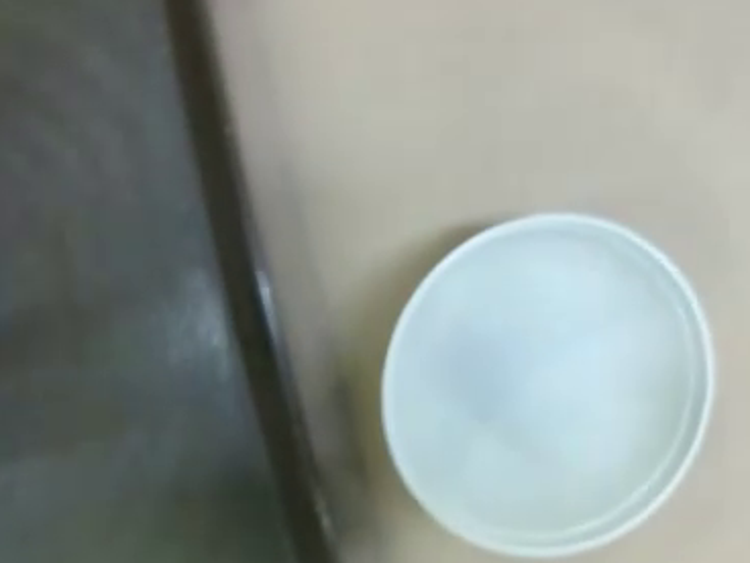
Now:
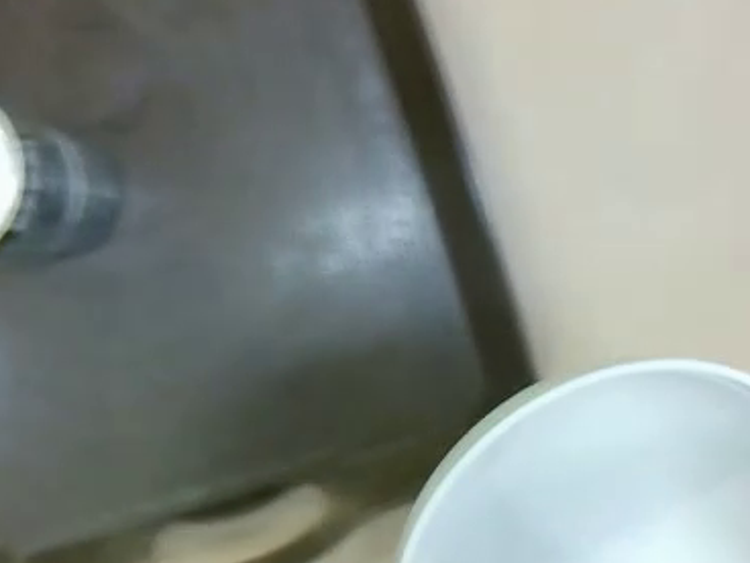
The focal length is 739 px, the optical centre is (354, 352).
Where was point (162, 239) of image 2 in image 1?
out of view
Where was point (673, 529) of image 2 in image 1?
out of view
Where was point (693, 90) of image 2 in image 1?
[629, 317]
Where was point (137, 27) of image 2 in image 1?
out of view
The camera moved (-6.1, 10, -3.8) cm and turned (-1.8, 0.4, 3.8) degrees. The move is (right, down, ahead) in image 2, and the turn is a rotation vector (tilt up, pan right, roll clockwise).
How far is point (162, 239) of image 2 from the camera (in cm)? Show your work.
Same point in image 1: out of view, so can't triangulate
Estimated depth ≈ 29.8 cm
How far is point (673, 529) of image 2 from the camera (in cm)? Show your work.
Same point in image 1: out of view, so can't triangulate
Estimated depth ≈ 16.9 cm
